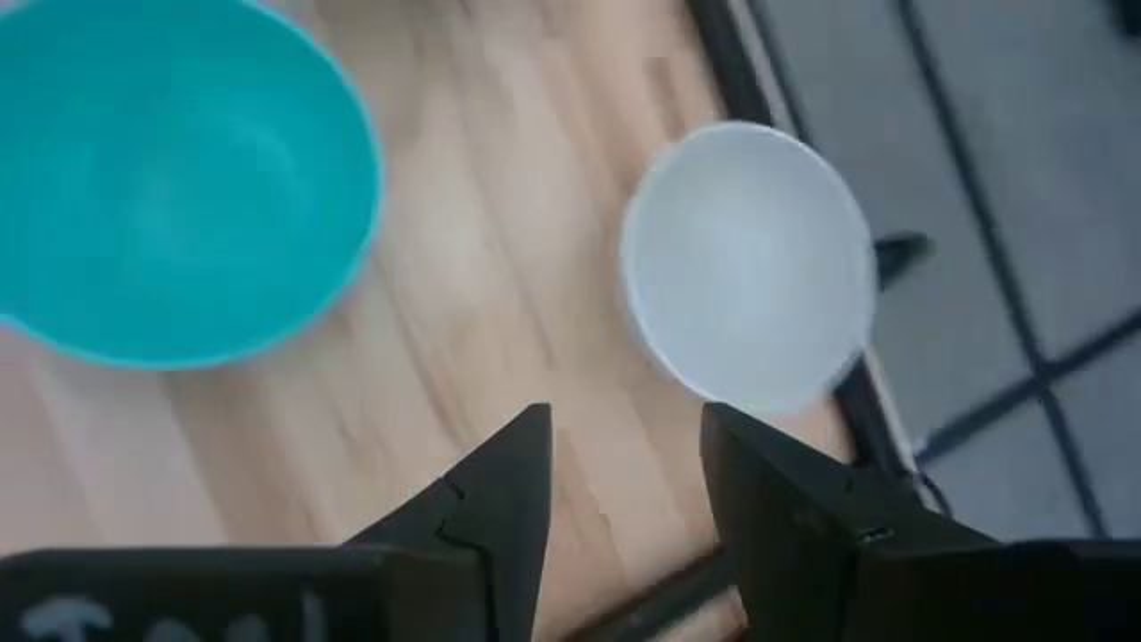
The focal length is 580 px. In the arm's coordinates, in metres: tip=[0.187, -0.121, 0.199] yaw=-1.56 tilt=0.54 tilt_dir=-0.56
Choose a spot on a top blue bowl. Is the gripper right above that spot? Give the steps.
Top blue bowl: at (191, 188)
Going straight down, the gripper lands at: (468, 390)
Gap right in the image ~ -0.133 m
Gap up in the image ~ 0.095 m
Image right, in the arm's axes = (cos(yaw), sin(yaw)) = (cos(-1.56), sin(-1.56)) = (0.011, -1.000)
Image up, in the arm's axes = (-sin(yaw), cos(yaw)) = (1.000, 0.011)
Move = gap right * image right + gap up * image up = -0.133 * (0.011, -1.000) + 0.095 * (1.000, 0.011) = (0.094, 0.134) m
Target = tip + move = (0.187, -0.121) + (0.094, 0.134) = (0.281, 0.013) m
Distance to move = sqrt(0.094**2 + 0.134**2) = 0.164 m
Lined up (within 0.02 m)? 0.164 >= 0.02, so no
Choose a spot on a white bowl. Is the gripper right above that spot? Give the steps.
White bowl: at (746, 257)
Going straight down, the gripper lands at: (468, 390)
Gap right in the image ~ 0.159 m
Gap up in the image ~ 0.078 m
Image right, in the arm's axes = (cos(yaw), sin(yaw)) = (cos(-1.56), sin(-1.56)) = (0.011, -1.000)
Image up, in the arm's axes = (-sin(yaw), cos(yaw)) = (1.000, 0.011)
Move = gap right * image right + gap up * image up = 0.159 * (0.011, -1.000) + 0.078 * (1.000, 0.011) = (0.080, -0.158) m
Target = tip + move = (0.187, -0.121) + (0.080, -0.158) = (0.267, -0.279) m
Distance to move = sqrt(0.080**2 + (-0.158)**2) = 0.177 m
Lined up (within 0.02 m)? 0.177 >= 0.02, so no
